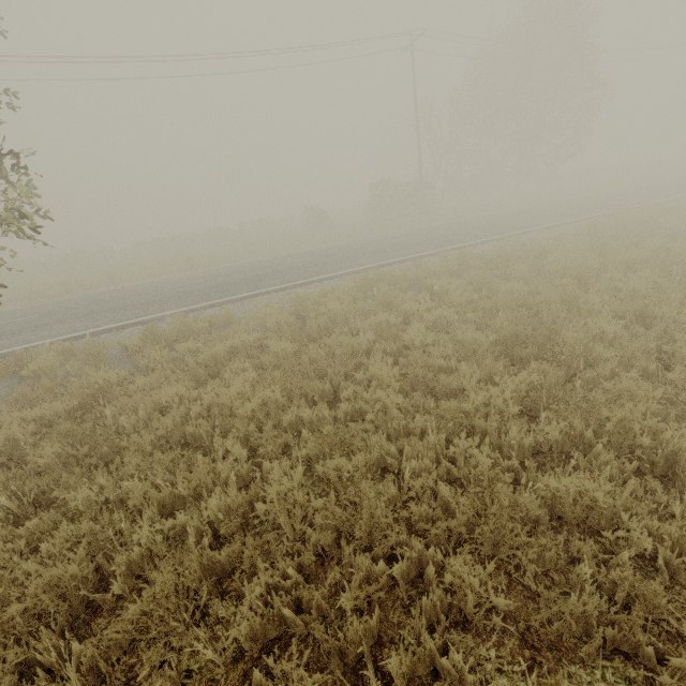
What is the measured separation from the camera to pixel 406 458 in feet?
12.7

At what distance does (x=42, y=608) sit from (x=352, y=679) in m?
2.42

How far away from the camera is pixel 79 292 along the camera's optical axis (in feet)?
56.7

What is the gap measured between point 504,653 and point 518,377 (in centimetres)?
272

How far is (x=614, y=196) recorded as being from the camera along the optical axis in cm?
2189

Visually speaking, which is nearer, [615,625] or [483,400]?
[615,625]

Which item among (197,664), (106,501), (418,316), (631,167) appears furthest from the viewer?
(631,167)

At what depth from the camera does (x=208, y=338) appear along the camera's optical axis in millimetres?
7898

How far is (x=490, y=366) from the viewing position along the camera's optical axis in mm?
4891

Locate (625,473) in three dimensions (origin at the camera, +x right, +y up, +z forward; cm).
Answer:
(279, -129, 339)

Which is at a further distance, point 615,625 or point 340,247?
point 340,247

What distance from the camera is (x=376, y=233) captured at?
2345 cm

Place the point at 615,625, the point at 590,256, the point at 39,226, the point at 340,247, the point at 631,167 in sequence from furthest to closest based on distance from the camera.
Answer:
the point at 631,167 > the point at 340,247 > the point at 590,256 > the point at 39,226 > the point at 615,625

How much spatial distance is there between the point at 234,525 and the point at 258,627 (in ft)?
3.11

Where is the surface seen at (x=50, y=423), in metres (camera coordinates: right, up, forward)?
(-4.74, -1.31, 5.57)

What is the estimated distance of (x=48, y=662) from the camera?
2469 millimetres

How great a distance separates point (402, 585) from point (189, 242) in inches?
1190

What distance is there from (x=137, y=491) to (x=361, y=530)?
2.38 meters

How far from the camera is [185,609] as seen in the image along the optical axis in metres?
2.71

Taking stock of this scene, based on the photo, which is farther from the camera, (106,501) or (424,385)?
(424,385)
